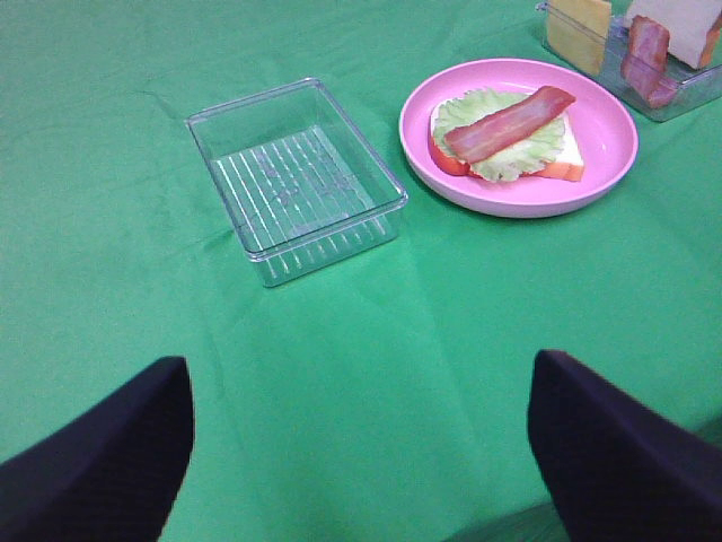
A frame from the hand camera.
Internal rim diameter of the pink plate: 0.199 m
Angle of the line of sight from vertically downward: 37 degrees
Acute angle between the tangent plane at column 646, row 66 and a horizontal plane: 78 degrees
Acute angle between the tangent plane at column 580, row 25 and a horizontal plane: 87 degrees
